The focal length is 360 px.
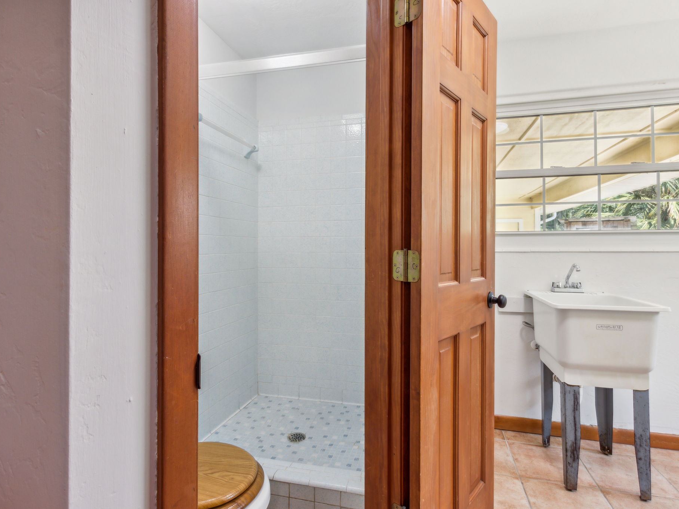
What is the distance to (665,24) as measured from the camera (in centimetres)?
191

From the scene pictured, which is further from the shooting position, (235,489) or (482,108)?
(482,108)

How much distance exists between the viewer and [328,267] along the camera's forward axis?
7.58 feet

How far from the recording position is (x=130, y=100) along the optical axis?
455mm

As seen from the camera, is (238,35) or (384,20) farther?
(238,35)

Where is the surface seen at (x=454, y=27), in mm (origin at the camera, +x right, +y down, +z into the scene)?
(364, -718, 1143)

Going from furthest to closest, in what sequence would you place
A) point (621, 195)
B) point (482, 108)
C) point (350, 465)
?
point (621, 195)
point (350, 465)
point (482, 108)

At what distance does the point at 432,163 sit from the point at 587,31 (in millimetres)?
1791

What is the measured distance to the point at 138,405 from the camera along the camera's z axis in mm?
460

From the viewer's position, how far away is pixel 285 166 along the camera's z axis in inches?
93.3

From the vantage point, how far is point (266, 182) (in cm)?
239

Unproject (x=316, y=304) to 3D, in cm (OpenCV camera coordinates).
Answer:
(-14, 32, 233)

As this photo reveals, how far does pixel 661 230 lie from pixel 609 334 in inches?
32.0

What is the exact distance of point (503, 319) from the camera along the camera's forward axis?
6.91 feet

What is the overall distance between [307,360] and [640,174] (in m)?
2.21

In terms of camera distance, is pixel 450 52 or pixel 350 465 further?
pixel 350 465

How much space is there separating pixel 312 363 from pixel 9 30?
2153mm

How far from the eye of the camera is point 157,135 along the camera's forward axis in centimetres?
49

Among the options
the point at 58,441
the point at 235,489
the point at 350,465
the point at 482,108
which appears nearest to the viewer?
the point at 58,441

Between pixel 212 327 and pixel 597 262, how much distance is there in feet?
7.01

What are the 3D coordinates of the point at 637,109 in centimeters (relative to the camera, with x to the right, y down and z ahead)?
(167, -81, 203)

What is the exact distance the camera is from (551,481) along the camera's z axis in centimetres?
164

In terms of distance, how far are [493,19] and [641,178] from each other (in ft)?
4.36
